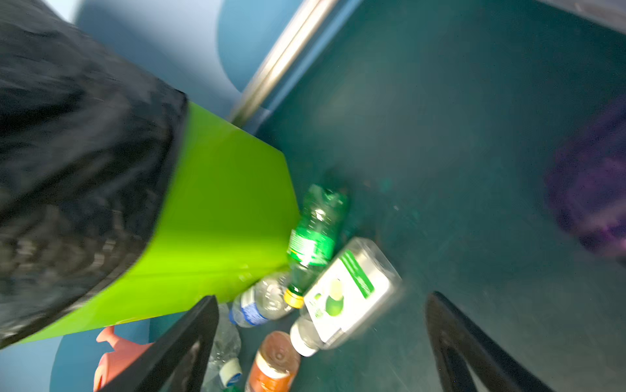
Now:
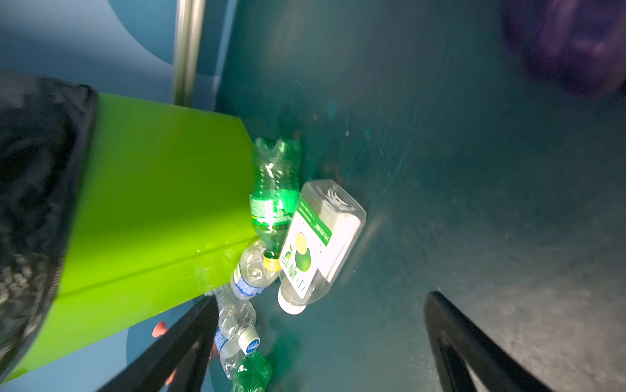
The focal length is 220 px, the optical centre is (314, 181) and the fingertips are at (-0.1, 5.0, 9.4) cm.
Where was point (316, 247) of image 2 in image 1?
[354, 297]
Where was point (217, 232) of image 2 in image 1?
[254, 255]
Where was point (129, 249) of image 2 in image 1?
[192, 250]
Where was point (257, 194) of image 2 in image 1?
[302, 232]
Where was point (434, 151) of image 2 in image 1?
[473, 249]
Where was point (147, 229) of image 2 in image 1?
[209, 237]
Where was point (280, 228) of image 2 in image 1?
[314, 269]
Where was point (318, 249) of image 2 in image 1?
[355, 299]
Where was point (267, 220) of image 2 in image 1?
[304, 258]
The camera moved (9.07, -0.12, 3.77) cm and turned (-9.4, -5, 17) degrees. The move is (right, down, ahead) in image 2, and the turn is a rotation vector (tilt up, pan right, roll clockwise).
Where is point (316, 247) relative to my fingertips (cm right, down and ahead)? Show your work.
In image 1: (354, 297)
Lens distortion: small
Without the rotation = (354, 297) rotated by (9.4, 5, -17) degrees = (397, 239)
Parallax in x = 397 - 316 = 81 px
Pixels from centre = 397 - 314 = 83 px
Depth = (focal length * move right - pixels from centre * move ahead) / parallax = (220 * 9.07 - 83 * 3.77) / 81 = (1995.4 - 312.91) / 81 = 1682.49 / 81 = 20.8 cm
Right of the camera ≈ 0.3 cm
Down from the camera ≈ 5.9 cm
Offset = (right, down, depth) - fingertips = (0.3, 5.9, 20.8) - (-0.1, 5.0, 9.4) = (0.4, 0.9, 11.4) cm
If I closed now, would that point be between the fingertips? no
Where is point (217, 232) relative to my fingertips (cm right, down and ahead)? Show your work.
In image 1: (254, 255)
Lens distortion: small
Without the rotation = (254, 255) rotated by (9.4, 5, -17) degrees = (294, 227)
Parallax in x = 294 - 217 = 77 px
Pixels from centre = 294 - 314 = -20 px
Depth = (focal length * move right - pixels from centre * move ahead) / parallax = (220 * 9.07 - (-20) * 3.77) / 77 = (1995.4 - (-75.4)) / 77 = 2070.8 / 77 = 26.9 cm
Right of the camera ≈ -11.9 cm
Down from the camera ≈ 5.9 cm
Offset = (right, down, depth) - fingertips = (-11.9, 5.9, 26.9) - (-0.1, 5.0, 9.4) = (-11.8, 0.9, 17.5) cm
If I closed now, would that point be between the fingertips? no
